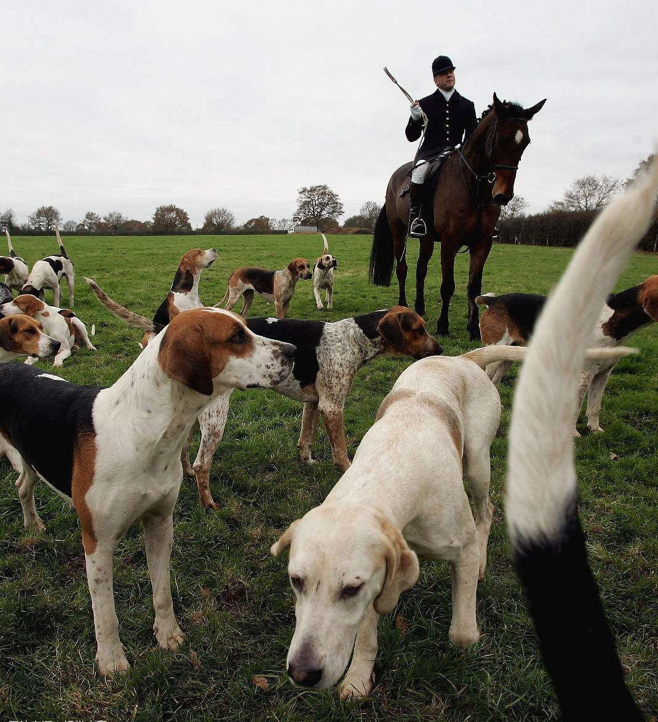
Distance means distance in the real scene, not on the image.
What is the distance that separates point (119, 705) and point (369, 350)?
11.6ft

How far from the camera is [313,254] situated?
24172 mm

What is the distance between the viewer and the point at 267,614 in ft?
9.27

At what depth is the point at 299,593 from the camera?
1.83m

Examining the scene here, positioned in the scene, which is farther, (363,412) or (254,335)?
(363,412)

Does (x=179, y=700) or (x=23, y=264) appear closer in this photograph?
(x=179, y=700)

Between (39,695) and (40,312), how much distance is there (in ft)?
23.0

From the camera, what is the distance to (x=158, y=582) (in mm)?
2697

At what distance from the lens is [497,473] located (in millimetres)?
4320

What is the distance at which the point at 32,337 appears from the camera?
6016mm

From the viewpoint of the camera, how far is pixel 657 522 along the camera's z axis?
3553 mm

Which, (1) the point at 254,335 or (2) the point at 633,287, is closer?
(1) the point at 254,335

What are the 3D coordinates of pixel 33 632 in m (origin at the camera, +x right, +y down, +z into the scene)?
(-1.72, 1.58, 2.71)

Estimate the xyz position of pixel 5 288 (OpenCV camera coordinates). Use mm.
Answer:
(-7018, -1582, 10141)

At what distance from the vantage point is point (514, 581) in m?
3.03

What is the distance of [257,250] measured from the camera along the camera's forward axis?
26.9m

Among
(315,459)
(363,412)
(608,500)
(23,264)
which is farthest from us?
(23,264)

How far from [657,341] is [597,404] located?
538cm

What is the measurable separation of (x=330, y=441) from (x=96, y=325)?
7.92 metres

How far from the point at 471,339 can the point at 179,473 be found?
663 cm

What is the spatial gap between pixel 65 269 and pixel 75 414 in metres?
11.4

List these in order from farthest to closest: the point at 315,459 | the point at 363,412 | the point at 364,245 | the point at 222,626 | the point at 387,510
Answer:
the point at 364,245
the point at 363,412
the point at 315,459
the point at 222,626
the point at 387,510

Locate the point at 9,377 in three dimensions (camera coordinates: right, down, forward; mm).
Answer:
(-2202, 112, 3219)
